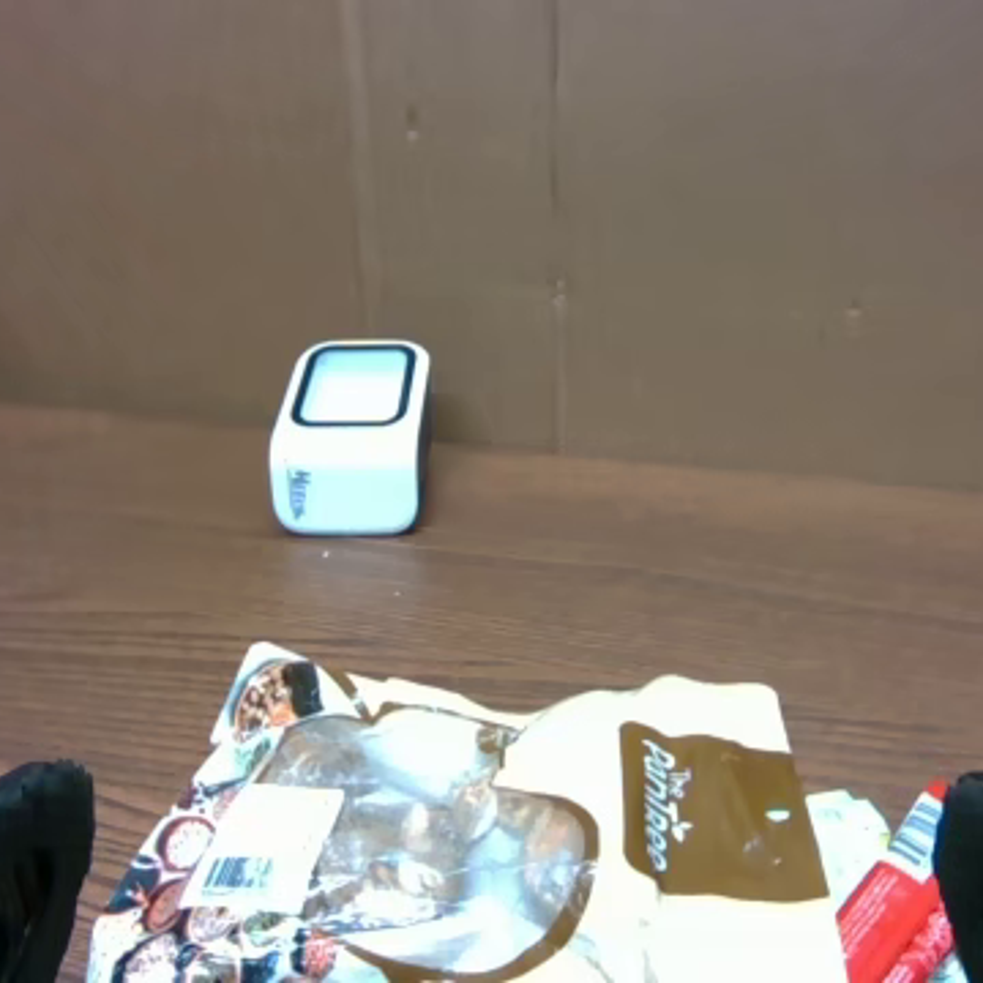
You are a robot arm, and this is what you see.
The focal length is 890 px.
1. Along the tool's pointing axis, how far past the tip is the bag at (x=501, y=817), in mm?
Around 160 millimetres forward.
